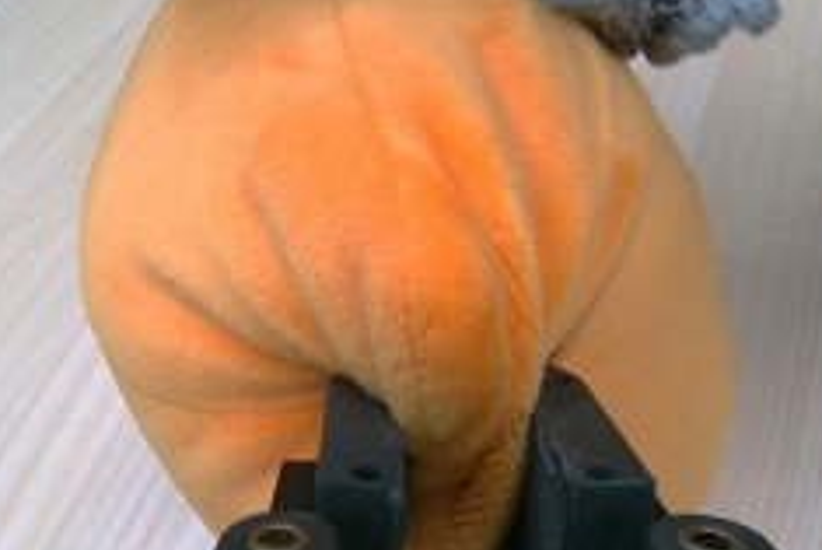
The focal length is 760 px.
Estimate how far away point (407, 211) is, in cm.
7.9
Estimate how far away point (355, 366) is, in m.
0.086
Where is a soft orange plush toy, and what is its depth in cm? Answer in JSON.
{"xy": [397, 208], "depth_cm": 8.0}
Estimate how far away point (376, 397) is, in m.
0.090
